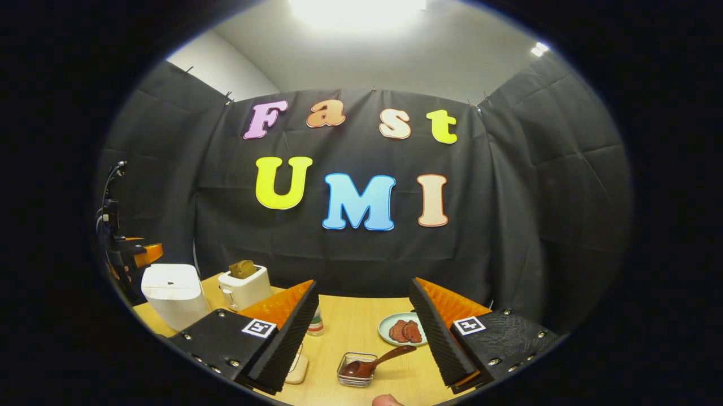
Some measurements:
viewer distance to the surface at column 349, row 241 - 86.9 cm.
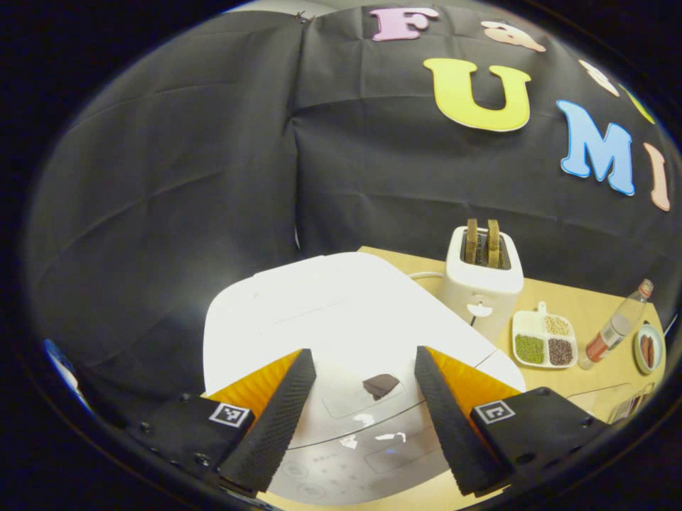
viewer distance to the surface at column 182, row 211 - 59.2 cm.
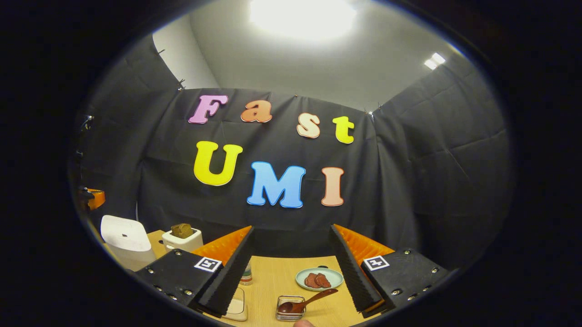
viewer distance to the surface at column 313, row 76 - 214.1 cm.
